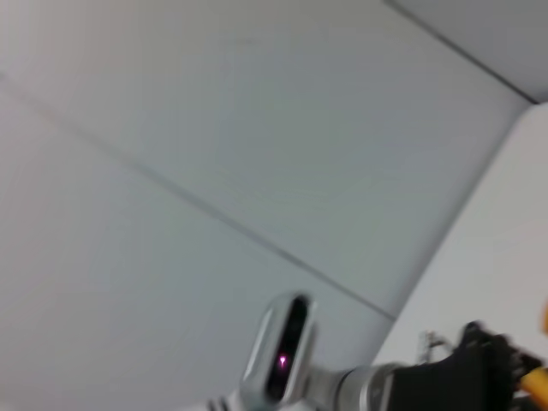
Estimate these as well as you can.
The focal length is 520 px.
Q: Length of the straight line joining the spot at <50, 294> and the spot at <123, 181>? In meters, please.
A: Looks like 0.200 meters.
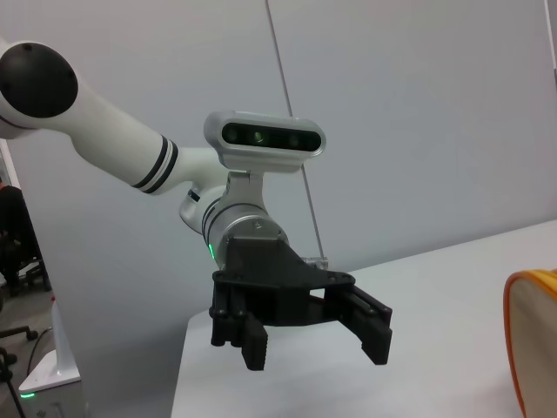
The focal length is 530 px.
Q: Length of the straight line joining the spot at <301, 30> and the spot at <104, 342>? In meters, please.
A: Looks like 0.544 meters.
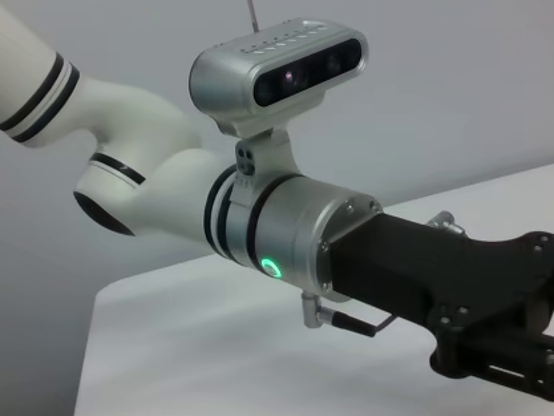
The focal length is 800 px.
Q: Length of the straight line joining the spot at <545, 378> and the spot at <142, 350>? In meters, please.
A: Looks like 0.357 meters.
